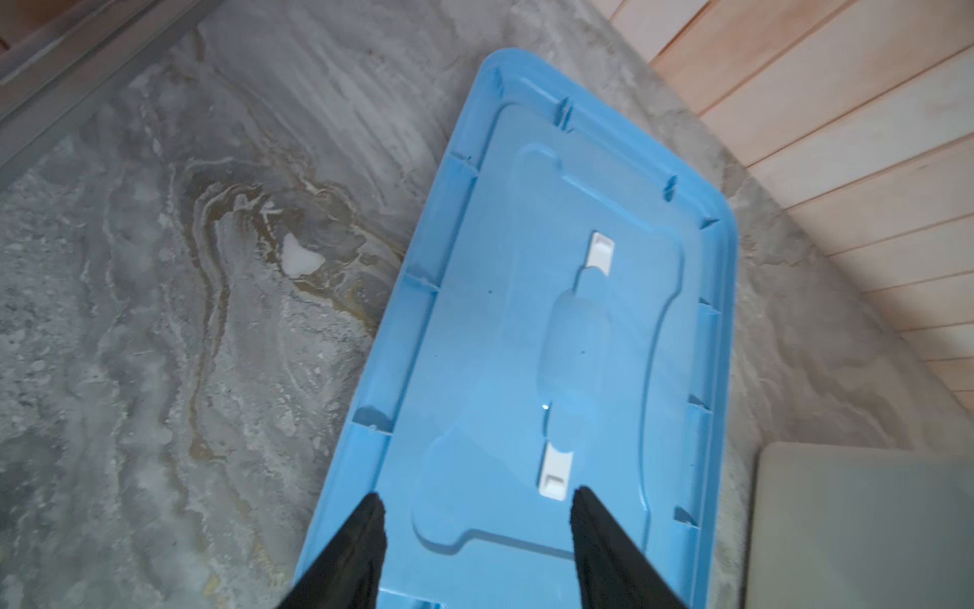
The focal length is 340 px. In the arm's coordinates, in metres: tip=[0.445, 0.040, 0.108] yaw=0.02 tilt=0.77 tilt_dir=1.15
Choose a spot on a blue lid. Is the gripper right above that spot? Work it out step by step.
Blue lid: pixel (543, 381)
Where the gripper would land: (408, 458)
Offset right in the image ≈ 0.083 m
Offset up in the image ≈ 0.036 m
Image right, in the arm's axes = (cos(yaw), sin(yaw)) = (cos(0.02), sin(0.02)) = (1.000, 0.020)
Image up, in the arm's axes = (-sin(yaw), cos(yaw)) = (-0.020, 1.000)
Move = offset right × image right + offset up × image up = 0.083 × (1.000, 0.020) + 0.036 × (-0.020, 1.000) = (0.082, 0.038) m
New position = tip + move = (0.445, 0.040) + (0.082, 0.038) = (0.527, 0.078) m
Distance to move = √(0.082² + 0.038²) = 0.090 m
Lined up (within 0.02 m)? 0.090 ≥ 0.02, so no
